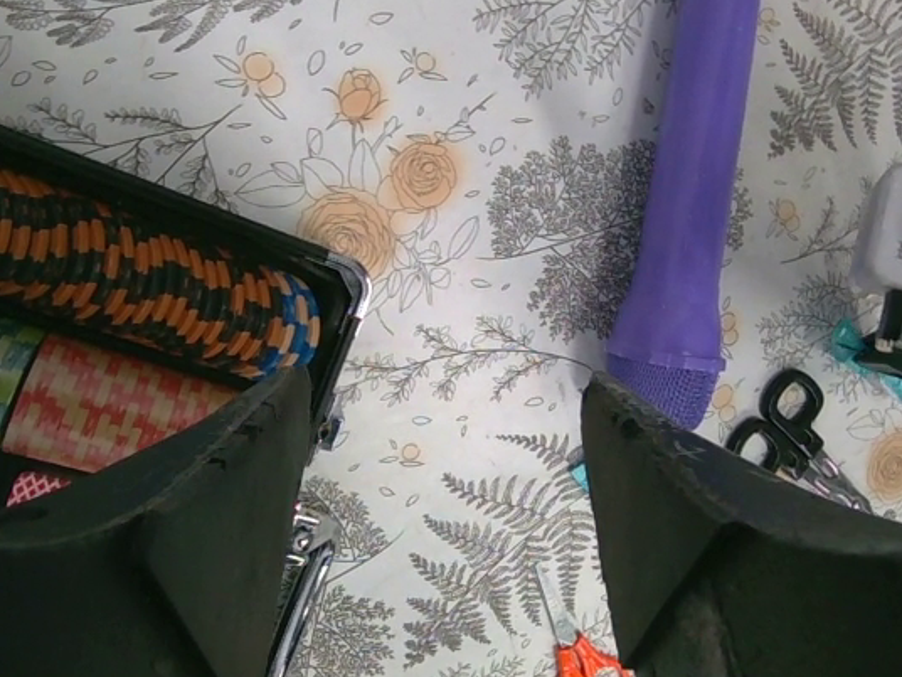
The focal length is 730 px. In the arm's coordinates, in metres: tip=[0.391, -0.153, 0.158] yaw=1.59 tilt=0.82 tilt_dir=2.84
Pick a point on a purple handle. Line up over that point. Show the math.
Purple handle: at (668, 320)
Where the gripper would land: (347, 315)
Gap right in the picture ≈ 0.129 m
Gap up in the picture ≈ -0.007 m
Picture right, in the arm's axes = (cos(yaw), sin(yaw)) = (cos(1.59), sin(1.59)) = (-0.019, 1.000)
Picture up, in the arm's axes = (-sin(yaw), cos(yaw)) = (-1.000, -0.019)
Move = gap right × picture right + gap up × picture up = 0.129 × (-0.019, 1.000) + (-0.007) × (-1.000, -0.019) = (0.005, 0.129) m
New position = tip + move = (0.391, -0.153) + (0.005, 0.129) = (0.396, -0.024) m
Length of the move = √(0.005² + 0.129²) = 0.129 m
Lined up already (within 0.02 m)? 0.129 ≥ 0.02, so no
